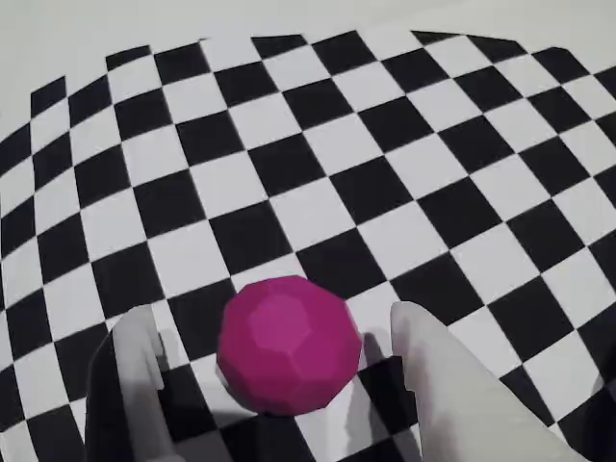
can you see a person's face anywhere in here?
no, no face in view.
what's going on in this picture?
a faceted magenta object sits on a black and white checkered surface, with pale gripper fingers on either side of it.
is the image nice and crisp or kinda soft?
it's a bit soft, with the gripper fingers looking blurry.
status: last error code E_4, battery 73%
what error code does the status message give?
the error code is E_4.
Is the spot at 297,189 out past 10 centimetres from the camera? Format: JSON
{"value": true}
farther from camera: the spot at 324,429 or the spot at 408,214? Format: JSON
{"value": "spot at 408,214"}
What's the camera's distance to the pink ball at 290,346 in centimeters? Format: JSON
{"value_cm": 10.6}
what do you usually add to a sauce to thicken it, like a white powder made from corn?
cornstarch
